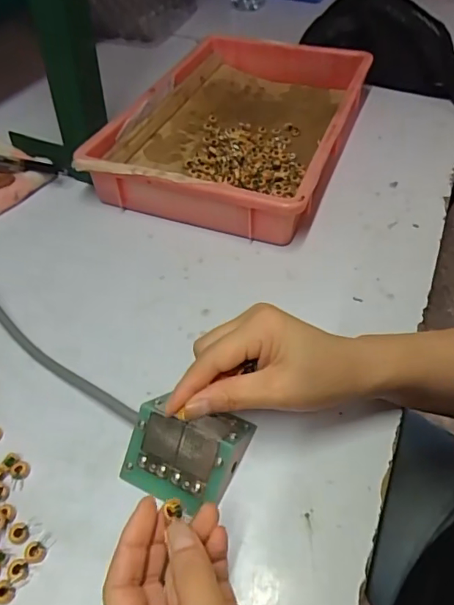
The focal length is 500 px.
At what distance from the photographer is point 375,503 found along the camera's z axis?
327mm

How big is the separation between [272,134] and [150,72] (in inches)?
14.79

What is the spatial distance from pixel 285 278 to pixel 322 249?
0.185 ft

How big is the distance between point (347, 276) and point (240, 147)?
0.720 ft

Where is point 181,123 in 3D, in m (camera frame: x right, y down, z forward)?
(-0.059, -0.233, 0.632)

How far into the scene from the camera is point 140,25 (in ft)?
2.811

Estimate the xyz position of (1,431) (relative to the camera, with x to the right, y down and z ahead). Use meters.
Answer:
(-0.163, 0.093, 0.366)

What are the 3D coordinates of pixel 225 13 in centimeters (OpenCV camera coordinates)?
(-0.3, -59.7, 99.0)

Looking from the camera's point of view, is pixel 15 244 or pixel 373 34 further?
pixel 373 34

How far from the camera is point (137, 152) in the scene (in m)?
0.572

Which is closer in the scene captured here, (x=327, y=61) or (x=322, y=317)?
(x=322, y=317)

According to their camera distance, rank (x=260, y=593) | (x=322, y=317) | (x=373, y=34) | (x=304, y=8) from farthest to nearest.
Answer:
(x=304, y=8), (x=373, y=34), (x=322, y=317), (x=260, y=593)

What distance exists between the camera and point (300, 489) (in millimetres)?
334

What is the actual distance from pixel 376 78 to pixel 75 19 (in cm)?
44.5

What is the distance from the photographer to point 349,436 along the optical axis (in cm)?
35.6

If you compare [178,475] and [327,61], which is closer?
[178,475]

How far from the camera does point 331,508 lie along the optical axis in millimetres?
326

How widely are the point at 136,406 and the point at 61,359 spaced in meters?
0.079

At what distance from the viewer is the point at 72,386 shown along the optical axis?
389 millimetres

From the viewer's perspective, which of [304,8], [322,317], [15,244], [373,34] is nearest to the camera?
[322,317]

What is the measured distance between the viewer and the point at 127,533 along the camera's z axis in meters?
0.270

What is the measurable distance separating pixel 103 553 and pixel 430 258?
1.224 feet

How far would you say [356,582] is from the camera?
11.70 inches
